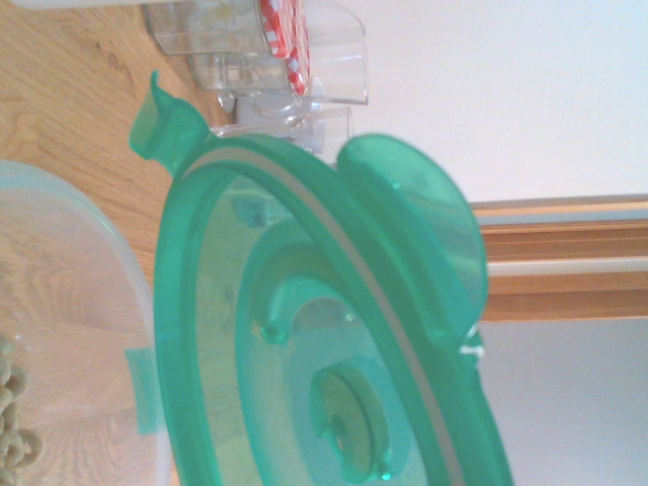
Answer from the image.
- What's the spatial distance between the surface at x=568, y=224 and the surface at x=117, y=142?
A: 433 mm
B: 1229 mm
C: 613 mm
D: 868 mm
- B
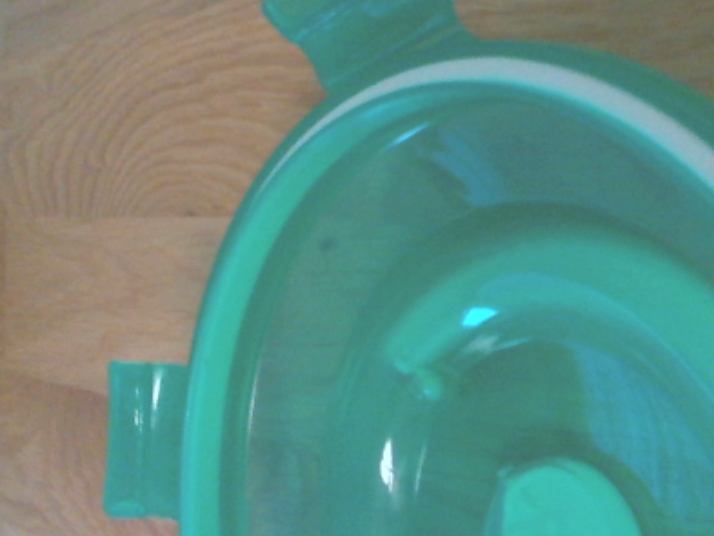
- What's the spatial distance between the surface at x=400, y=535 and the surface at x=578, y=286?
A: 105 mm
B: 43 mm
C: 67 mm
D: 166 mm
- C
